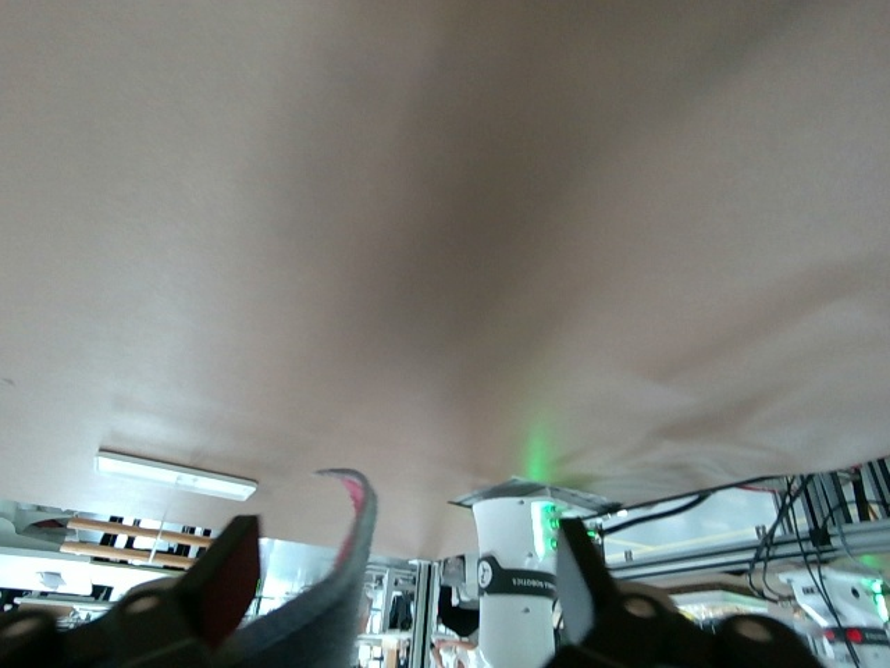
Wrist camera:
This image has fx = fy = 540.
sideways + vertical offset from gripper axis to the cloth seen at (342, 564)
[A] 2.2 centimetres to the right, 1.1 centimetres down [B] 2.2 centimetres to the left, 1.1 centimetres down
B
